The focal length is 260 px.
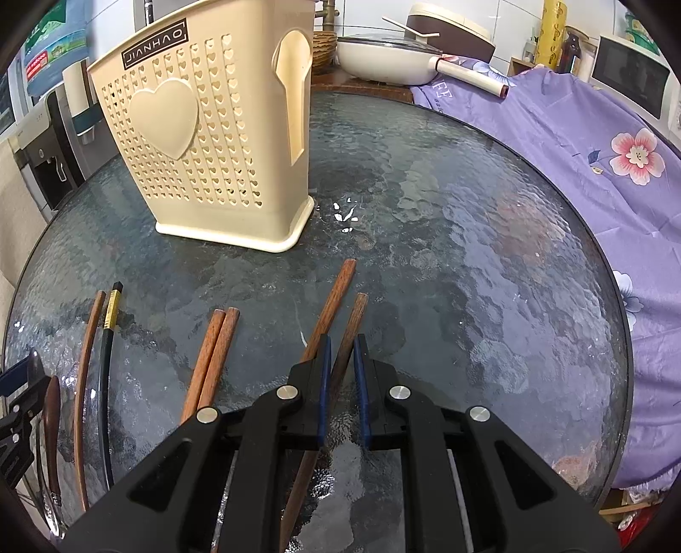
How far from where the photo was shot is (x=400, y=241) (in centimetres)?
18.2

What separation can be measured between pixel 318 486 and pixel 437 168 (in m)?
0.292

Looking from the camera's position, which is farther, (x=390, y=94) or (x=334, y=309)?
(x=390, y=94)

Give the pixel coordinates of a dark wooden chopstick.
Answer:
(347, 336)

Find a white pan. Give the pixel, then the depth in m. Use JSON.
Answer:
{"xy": [392, 60], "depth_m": 0.446}

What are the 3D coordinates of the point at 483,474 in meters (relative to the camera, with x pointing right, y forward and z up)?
(0.034, 0.042, -0.048)

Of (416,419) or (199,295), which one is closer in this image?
(416,419)

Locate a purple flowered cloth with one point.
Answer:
(575, 141)

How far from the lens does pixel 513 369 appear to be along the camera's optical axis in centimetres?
12.4

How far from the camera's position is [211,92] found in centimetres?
8.7

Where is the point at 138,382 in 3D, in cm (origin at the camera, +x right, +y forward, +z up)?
(-11.8, 11.0, -6.3)

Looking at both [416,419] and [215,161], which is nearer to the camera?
[416,419]

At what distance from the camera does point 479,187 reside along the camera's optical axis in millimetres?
238

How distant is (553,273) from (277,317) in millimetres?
221

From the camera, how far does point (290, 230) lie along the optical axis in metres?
0.168

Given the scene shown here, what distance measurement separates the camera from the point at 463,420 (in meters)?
0.063

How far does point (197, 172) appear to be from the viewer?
128mm

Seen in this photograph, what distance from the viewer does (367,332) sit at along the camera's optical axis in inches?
5.46

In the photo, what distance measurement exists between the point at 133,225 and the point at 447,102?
0.655m

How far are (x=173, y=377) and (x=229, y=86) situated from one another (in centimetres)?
14.9
